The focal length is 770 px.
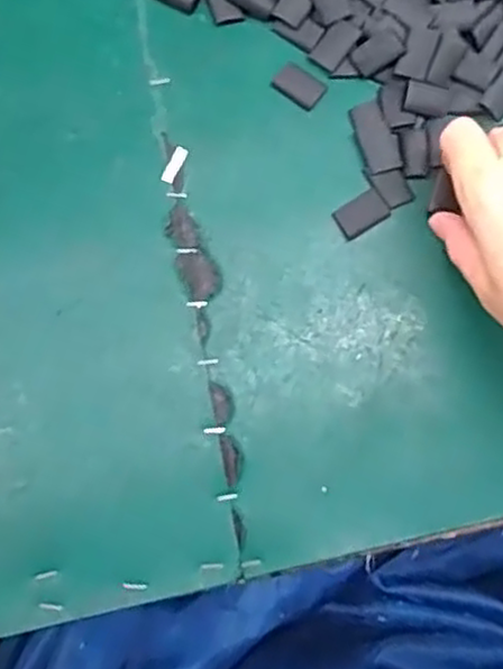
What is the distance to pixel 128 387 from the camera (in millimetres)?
372

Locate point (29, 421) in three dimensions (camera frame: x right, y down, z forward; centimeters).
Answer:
(-10.5, 4.0, 37.1)

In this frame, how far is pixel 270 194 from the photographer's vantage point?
1.242ft

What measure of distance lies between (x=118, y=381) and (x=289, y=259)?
0.100 metres

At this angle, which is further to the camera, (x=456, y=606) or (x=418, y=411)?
(x=456, y=606)

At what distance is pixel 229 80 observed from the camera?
384 mm

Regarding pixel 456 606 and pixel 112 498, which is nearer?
pixel 112 498

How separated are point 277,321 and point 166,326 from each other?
0.054 meters

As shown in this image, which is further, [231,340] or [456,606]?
[456,606]

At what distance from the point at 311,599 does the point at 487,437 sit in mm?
140

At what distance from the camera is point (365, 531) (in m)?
0.363

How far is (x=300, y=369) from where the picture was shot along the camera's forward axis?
372 mm

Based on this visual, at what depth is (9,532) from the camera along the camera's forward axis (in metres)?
0.367

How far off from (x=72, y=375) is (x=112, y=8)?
19.1 cm

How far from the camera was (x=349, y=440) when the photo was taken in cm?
36.8

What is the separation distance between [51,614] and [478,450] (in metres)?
0.208

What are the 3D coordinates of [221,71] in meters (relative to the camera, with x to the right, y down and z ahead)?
(-0.015, -0.135, 0.385)

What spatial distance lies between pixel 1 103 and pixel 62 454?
0.180 m

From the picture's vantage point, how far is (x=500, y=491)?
1.198 ft

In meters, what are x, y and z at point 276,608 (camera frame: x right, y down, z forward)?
(0.013, 0.145, 0.432)

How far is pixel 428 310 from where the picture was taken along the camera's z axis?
374 mm
